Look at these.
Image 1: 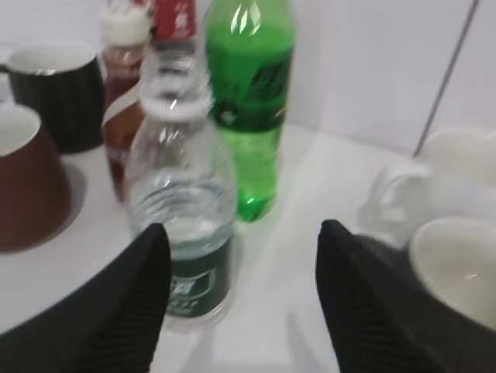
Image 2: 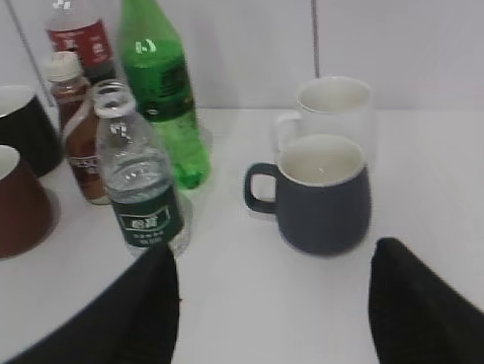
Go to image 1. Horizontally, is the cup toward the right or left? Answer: left
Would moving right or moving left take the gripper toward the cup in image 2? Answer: right
